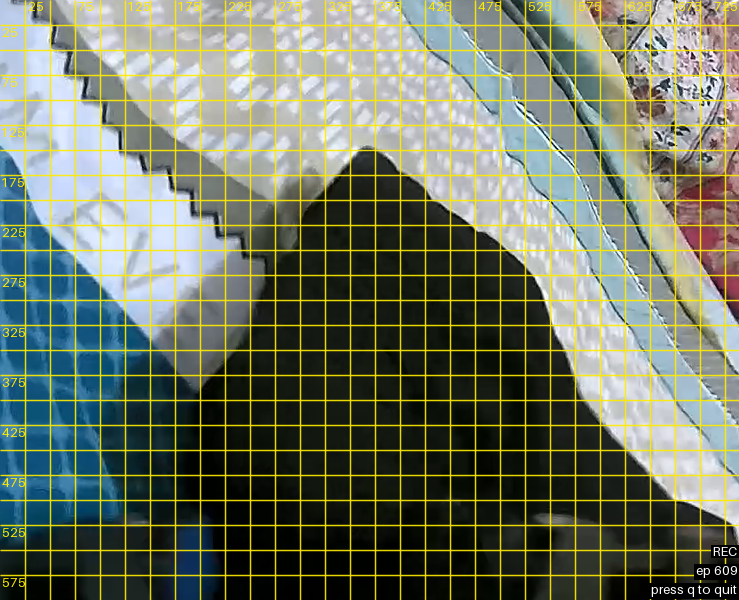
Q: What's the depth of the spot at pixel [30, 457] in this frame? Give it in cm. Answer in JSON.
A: {"result_cm": 11.5}
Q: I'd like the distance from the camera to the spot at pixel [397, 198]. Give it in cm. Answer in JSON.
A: {"result_cm": 19.6}
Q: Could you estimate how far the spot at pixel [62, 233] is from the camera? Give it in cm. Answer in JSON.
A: {"result_cm": 14.9}
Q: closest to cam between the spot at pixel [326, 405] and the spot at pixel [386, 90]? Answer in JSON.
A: {"result": "spot at pixel [326, 405]"}
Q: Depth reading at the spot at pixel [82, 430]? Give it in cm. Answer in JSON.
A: {"result_cm": 12.9}
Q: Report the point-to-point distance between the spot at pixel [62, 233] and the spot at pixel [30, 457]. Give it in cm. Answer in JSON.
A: {"result_cm": 5.9}
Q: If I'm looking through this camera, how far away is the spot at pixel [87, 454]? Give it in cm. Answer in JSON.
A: {"result_cm": 12.7}
